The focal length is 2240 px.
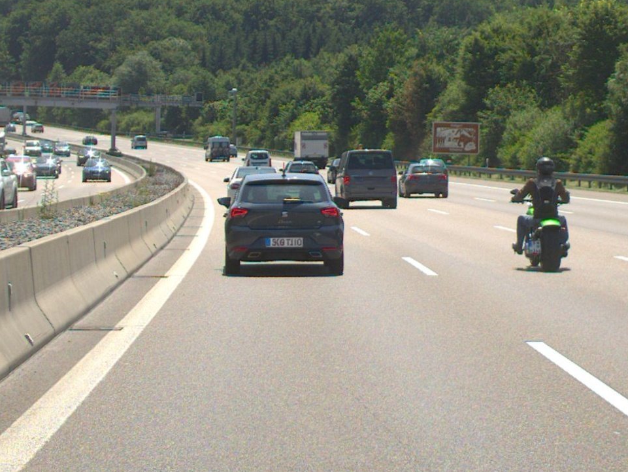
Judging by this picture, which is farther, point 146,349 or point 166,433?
point 146,349

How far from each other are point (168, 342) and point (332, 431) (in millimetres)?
6805

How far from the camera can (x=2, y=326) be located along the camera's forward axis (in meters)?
16.4

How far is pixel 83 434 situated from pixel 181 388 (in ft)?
8.77

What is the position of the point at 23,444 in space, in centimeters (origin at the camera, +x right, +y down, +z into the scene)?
(-162, 115, 1250)

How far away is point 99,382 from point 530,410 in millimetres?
3484

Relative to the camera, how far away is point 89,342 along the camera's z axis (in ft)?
65.0

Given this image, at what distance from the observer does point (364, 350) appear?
18924mm

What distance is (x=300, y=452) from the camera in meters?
12.1

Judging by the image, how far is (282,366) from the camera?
57.1ft

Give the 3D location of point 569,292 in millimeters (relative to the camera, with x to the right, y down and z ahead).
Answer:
(3076, 672, 26954)

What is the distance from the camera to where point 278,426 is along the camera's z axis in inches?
528

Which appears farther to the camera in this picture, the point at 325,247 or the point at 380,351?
the point at 325,247

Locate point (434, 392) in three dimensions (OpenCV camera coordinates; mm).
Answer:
(829, 1068, 15425)

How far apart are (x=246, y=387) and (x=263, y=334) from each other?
4.76m

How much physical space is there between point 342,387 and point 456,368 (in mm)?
1752

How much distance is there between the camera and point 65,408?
14384mm

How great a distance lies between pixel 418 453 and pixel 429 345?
7040 mm

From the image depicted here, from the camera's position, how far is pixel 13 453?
12081 millimetres

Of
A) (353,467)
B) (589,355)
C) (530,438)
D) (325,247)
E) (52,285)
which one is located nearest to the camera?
(353,467)

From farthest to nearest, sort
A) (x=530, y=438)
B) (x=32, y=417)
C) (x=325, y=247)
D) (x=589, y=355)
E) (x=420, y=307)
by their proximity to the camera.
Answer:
(x=325, y=247)
(x=420, y=307)
(x=589, y=355)
(x=32, y=417)
(x=530, y=438)

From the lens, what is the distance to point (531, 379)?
16319 mm
